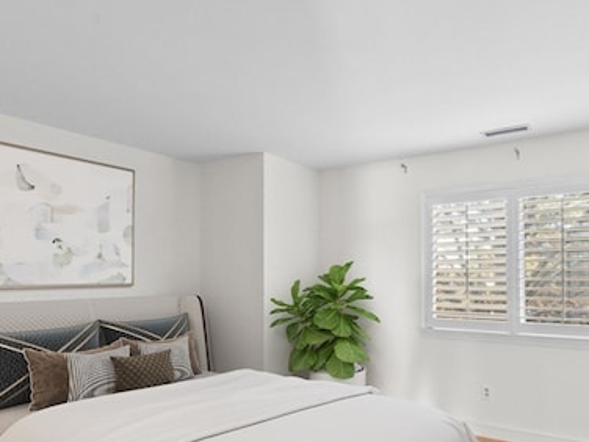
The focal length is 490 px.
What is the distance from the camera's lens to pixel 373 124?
3.57 m

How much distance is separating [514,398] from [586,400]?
0.53 metres

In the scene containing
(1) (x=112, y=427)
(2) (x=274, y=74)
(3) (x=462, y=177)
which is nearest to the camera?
(1) (x=112, y=427)

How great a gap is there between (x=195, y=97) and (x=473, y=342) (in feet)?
9.42

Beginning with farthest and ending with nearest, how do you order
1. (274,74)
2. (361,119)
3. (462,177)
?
1. (462,177)
2. (361,119)
3. (274,74)

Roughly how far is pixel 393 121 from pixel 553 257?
1.64 meters

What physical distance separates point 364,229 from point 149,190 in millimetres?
1959

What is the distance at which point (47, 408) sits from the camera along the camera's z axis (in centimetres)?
279

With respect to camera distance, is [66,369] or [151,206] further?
[151,206]

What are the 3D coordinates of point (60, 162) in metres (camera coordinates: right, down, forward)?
(-1.69, -0.41, 3.89)

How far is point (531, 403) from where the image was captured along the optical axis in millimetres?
3619

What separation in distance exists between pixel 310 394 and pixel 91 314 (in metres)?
1.88

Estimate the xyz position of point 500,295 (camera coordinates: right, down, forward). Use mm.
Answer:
(1706, 615, 3876)

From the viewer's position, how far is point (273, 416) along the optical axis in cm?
240

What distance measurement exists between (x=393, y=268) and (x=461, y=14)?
9.03ft

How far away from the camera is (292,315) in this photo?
14.3ft

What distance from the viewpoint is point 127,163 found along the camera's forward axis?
434 cm

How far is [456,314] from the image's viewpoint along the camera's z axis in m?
4.11

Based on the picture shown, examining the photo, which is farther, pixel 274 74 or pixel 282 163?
pixel 282 163

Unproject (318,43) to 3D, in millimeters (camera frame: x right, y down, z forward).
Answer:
(125, -827, 2390)

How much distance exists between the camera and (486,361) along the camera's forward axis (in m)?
3.89

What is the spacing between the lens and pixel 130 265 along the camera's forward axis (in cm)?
425

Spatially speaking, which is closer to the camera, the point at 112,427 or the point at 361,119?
the point at 112,427
